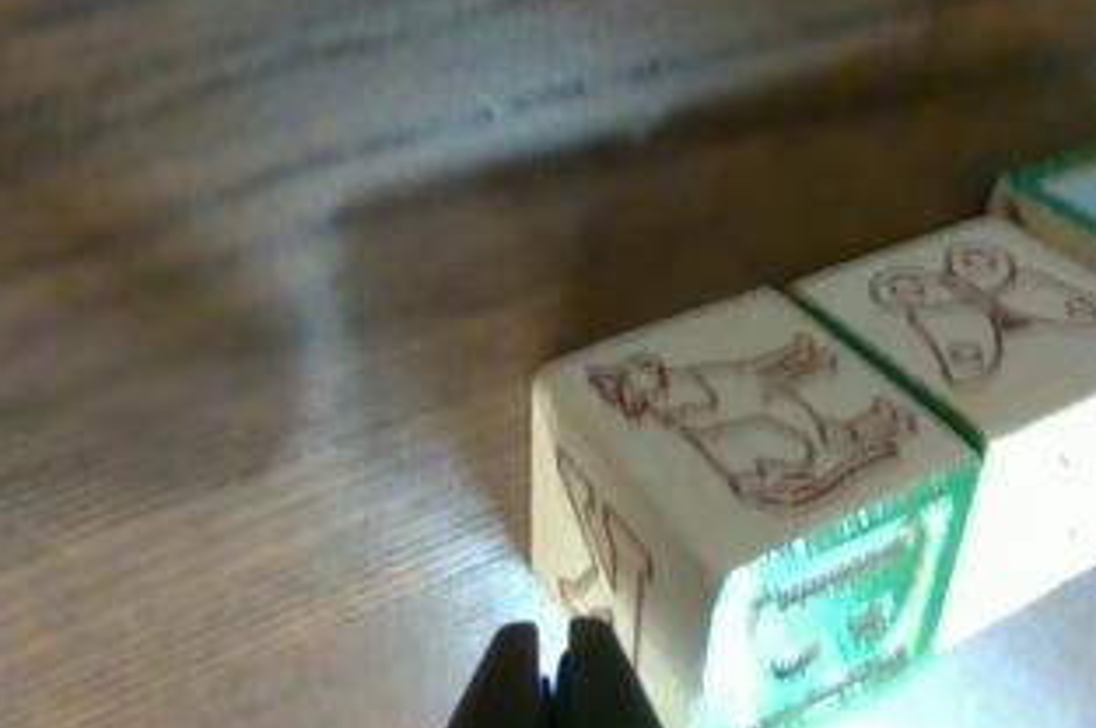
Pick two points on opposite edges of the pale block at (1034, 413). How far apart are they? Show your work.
Actual span ≈ 3.9 cm
Edge pixels: (959, 229), (1095, 563)
Span in the image = sqrt((1095 - 959)^2 + (563 - 229)^2) = 361 px
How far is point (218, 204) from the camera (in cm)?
8.5
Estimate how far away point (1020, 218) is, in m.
0.130
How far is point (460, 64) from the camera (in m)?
0.090
